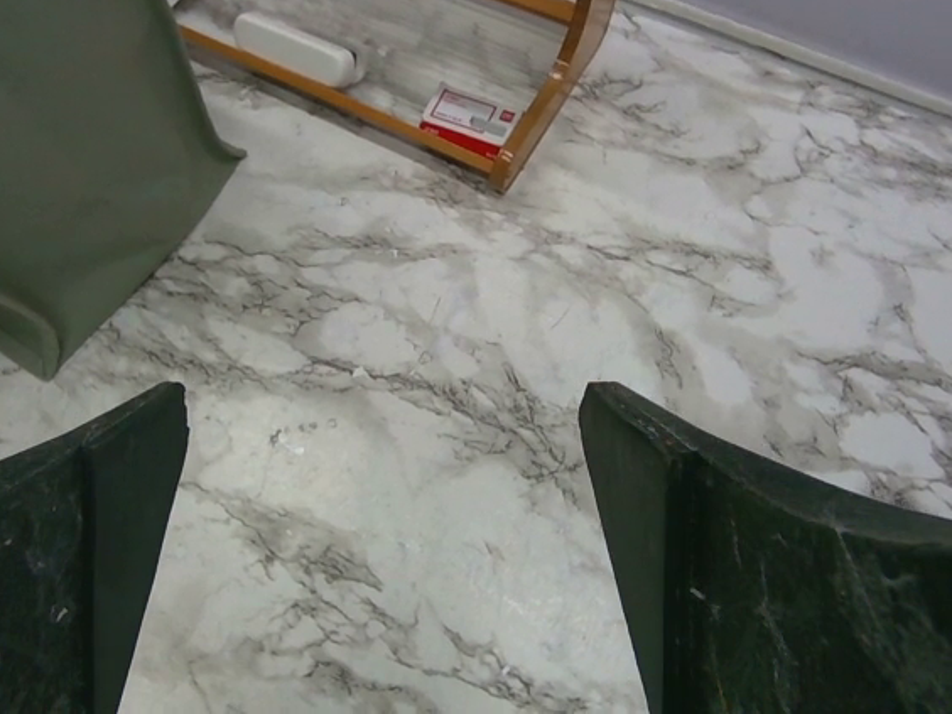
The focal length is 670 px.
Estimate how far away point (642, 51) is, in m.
0.546
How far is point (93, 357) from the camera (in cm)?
44.0
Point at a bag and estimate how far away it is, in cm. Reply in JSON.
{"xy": [26, 107], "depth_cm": 31.9}
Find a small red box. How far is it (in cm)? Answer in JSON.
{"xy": [463, 117], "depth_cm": 49.2}
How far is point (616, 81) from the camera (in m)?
0.532
